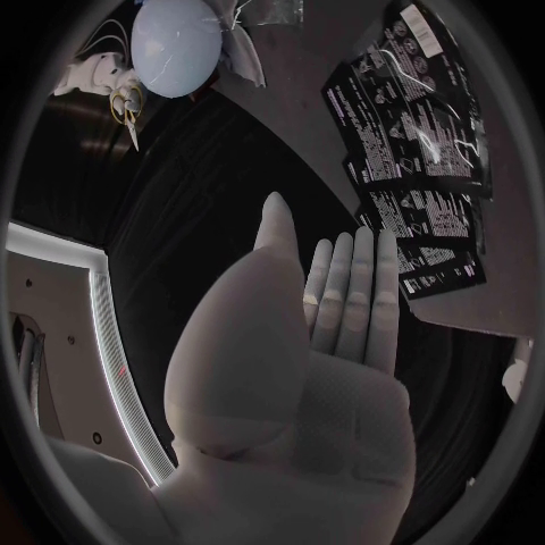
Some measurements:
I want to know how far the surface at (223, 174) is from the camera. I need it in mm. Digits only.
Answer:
781
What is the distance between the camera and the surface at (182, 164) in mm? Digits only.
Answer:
863
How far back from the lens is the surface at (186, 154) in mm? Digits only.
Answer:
862
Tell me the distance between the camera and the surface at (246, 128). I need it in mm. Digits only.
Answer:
780
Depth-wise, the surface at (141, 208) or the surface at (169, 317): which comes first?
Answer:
surface at (169, 317)
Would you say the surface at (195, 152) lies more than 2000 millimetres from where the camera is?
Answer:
no
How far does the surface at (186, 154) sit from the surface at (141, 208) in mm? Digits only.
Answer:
529
